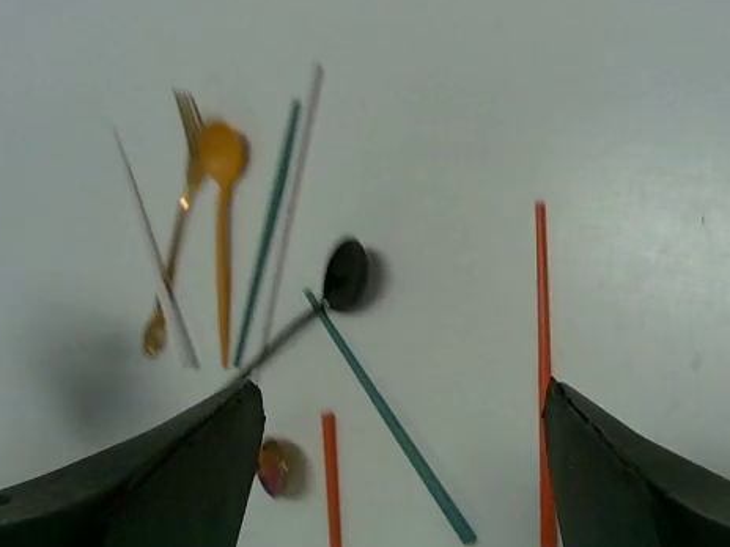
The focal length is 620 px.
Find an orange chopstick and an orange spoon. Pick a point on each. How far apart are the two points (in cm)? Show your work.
Orange chopstick: at (328, 415), depth ≈ 39.1 cm
Orange spoon: at (219, 143), depth ≈ 43.8 cm
Gap in the image plane ≈ 20.6 cm
Depth gap = 43.8 − 39.1 = 4.7 cm
Straight-line distance = √(gap in the image plane² + depth gap²) = √(20.6² + 4.7²) = 21.1 cm
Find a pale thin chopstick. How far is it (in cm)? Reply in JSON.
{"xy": [147, 223], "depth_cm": 49.5}
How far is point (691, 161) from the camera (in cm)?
29.3
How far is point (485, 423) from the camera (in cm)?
34.0
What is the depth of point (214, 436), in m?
0.12
